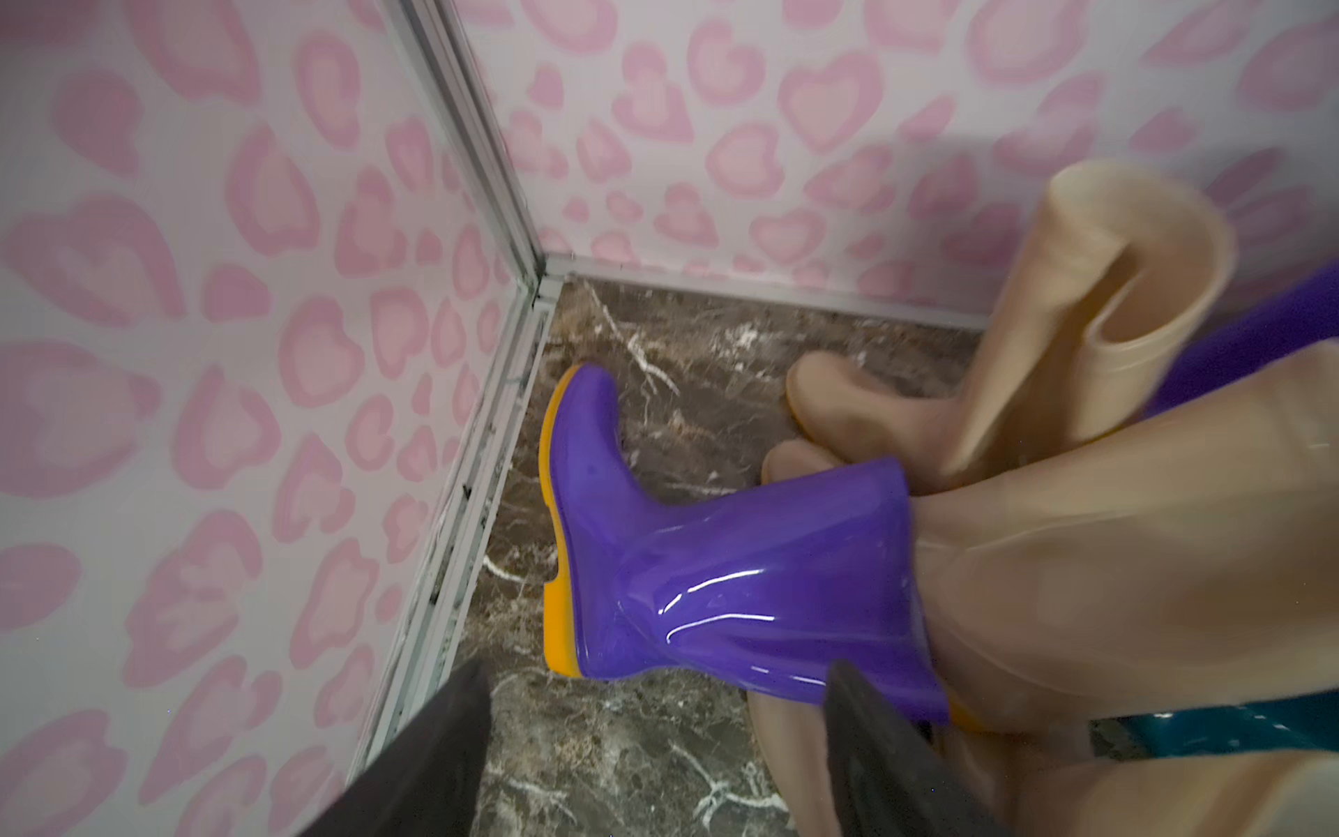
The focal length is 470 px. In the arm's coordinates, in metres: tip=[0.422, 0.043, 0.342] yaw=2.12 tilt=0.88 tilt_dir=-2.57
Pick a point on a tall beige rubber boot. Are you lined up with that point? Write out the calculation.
Tall beige rubber boot: at (1127, 577)
Where the gripper would land, going straight down: (665, 649)
Gap right in the picture ≈ 0.240 m
Gap up in the picture ≈ 0.035 m
Picture right, in the arm's axes = (cos(yaw), sin(yaw)) = (cos(2.12), sin(2.12)) = (-0.522, 0.853)
Picture up, in the arm's axes = (-sin(yaw), cos(yaw)) = (-0.853, -0.522)
Move = gap right × picture right + gap up × picture up = 0.240 × (-0.522, 0.853) + 0.035 × (-0.853, -0.522) = (-0.155, 0.186) m
Goal = tip + move = (0.422, 0.043) + (-0.155, 0.186) = (0.267, 0.229) m
Length of the move = √((-0.155)² + 0.186²) = 0.242 m
Lined up (within 0.02 m)? 0.242 ≥ 0.02, so no
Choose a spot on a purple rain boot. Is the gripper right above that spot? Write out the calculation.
Purple rain boot: at (755, 585)
Where the gripper would land, going straight down: (665, 649)
Gap right in the picture ≈ 0.063 m
Gap up in the picture ≈ 0.039 m
Picture right, in the arm's axes = (cos(yaw), sin(yaw)) = (cos(2.12), sin(2.12)) = (-0.522, 0.853)
Picture up, in the arm's axes = (-sin(yaw), cos(yaw)) = (-0.853, -0.522)
Move = gap right × picture right + gap up × picture up = 0.063 × (-0.522, 0.853) + 0.039 × (-0.853, -0.522) = (-0.066, 0.033) m
Goal = tip + move = (0.422, 0.043) + (-0.066, 0.033) = (0.356, 0.076) m
Length of the move = √((-0.066)² + 0.033²) = 0.074 m
Lined up (within 0.02 m)? 0.074 ≥ 0.02, so no
